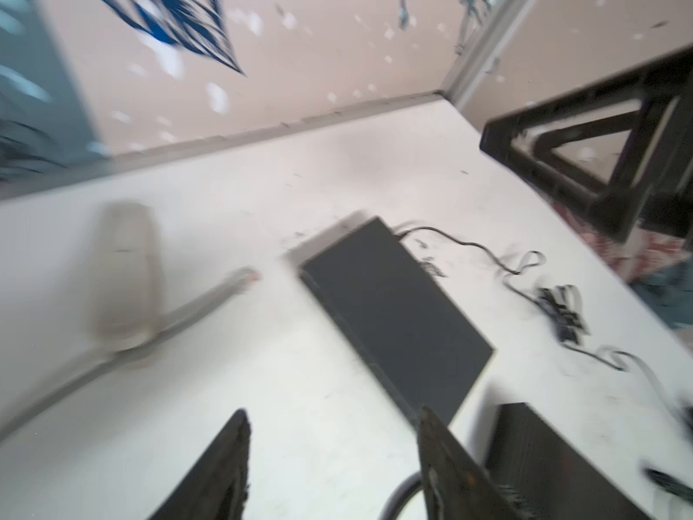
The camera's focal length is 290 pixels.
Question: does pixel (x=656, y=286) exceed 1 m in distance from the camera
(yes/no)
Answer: No

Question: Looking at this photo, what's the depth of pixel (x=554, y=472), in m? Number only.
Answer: 0.233

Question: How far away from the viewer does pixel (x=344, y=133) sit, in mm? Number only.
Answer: 379

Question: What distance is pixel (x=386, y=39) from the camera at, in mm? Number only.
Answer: 390

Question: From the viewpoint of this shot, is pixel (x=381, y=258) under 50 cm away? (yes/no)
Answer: Yes

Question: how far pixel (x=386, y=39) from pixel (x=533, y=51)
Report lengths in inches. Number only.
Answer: 10.1

